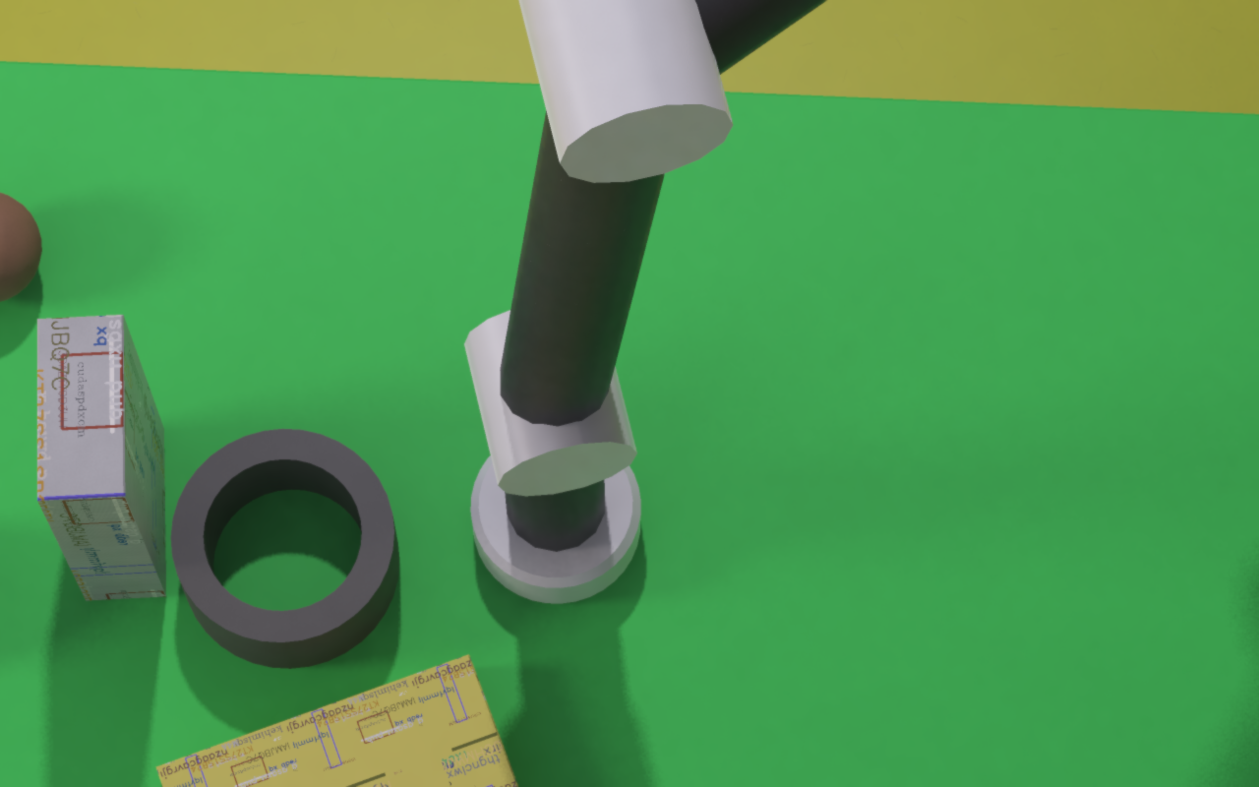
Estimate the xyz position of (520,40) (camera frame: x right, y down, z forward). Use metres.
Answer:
(-0.075, -0.245, 2.581)

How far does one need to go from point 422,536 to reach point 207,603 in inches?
4.74

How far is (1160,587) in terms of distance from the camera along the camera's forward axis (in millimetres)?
1823

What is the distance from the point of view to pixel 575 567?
5.871 ft

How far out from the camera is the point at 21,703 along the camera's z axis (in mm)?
1802

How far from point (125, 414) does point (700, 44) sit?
47.0 centimetres

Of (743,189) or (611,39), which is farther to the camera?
(743,189)

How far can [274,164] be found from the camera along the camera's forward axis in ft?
6.22

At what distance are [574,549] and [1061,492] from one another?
0.808 feet

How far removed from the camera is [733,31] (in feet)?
4.37

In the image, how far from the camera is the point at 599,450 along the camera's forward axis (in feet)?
5.34

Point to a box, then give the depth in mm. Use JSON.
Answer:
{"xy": [100, 457], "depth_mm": 1672}

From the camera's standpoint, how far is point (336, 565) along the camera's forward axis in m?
1.83

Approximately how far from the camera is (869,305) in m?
1.87

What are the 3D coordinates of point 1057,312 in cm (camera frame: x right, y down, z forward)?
(21.6, -4.1, 187.1)

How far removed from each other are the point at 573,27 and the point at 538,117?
602mm

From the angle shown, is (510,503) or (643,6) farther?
(510,503)

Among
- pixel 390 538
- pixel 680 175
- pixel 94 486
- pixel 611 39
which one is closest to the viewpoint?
pixel 611 39
